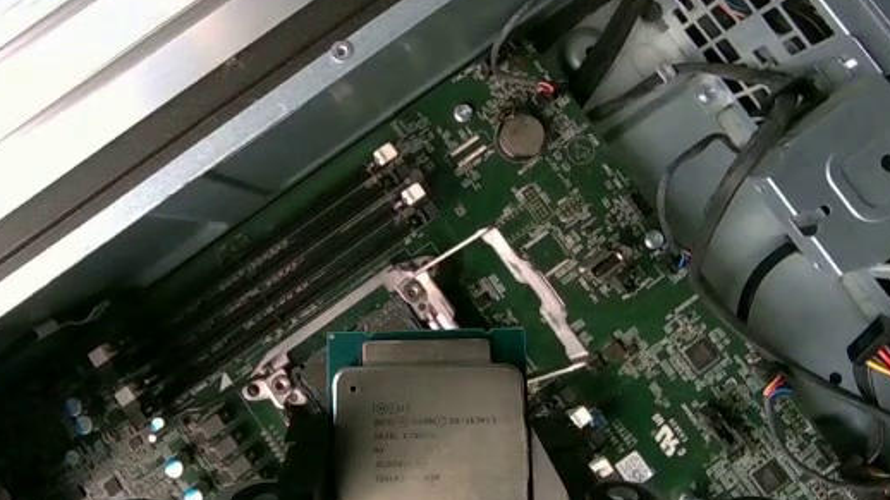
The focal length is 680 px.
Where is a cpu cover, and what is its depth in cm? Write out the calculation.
Pixel: (545, 304)
Edge pixels: (492, 228), (587, 358)
Span in pixels = √((587 - 492)² + (358 - 228)²) = 161 px
Real span ≈ 6.9 cm
Distance from the camera = focal length × real span / span in pixels = 680 × 6.9 / 161 = 29.1 cm
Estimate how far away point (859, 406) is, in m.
0.273
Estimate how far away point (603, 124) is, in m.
0.320
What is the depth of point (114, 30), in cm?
32.9
